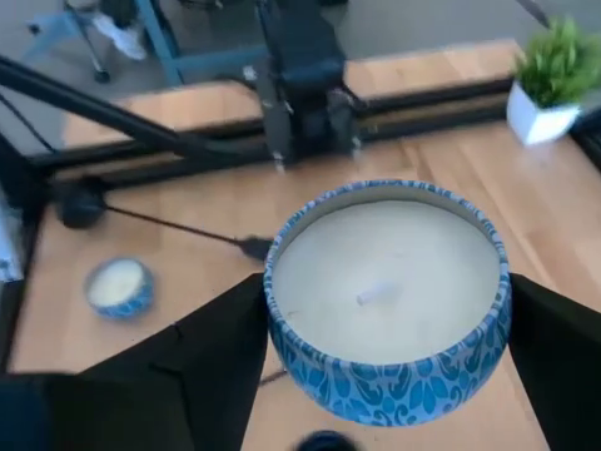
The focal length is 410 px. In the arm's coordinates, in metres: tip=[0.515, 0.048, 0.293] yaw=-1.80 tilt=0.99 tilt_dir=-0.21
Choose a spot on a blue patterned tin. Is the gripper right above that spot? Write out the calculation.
Blue patterned tin: pixel (386, 295)
Going straight down, the gripper lands at: (391, 291)
Offset right in the picture ≈ -0.002 m
Offset up in the picture ≈ -0.006 m
Picture right, in the arm's axes = (cos(yaw), sin(yaw)) = (cos(-1.80), sin(-1.80)) = (-0.227, -0.974)
Picture up, in the arm's axes = (-sin(yaw), cos(yaw)) = (0.974, -0.227)
Move = offset right × picture right + offset up × picture up = -0.002 × (-0.227, -0.974) + (-0.006) × (0.974, -0.227) = (-0.005, 0.003) m
Target = tip + move = (0.515, 0.048) + (-0.005, 0.003) = (0.510, 0.051) m
Length of the move = √((-0.005)² + 0.003²) = 0.006 m
Lined up (within 0.02 m)? 0.006 < 0.02, so yes
